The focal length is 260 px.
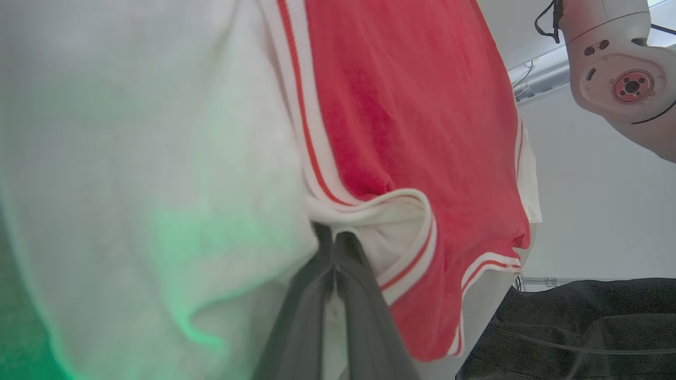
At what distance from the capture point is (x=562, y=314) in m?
0.677

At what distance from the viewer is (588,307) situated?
64.4cm

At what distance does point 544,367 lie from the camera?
510mm

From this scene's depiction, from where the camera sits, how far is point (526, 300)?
774mm

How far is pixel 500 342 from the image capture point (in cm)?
57.6

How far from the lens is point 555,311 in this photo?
0.699m

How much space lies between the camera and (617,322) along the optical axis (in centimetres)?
48.3

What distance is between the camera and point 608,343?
467 mm

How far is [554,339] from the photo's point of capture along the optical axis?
53.3 cm
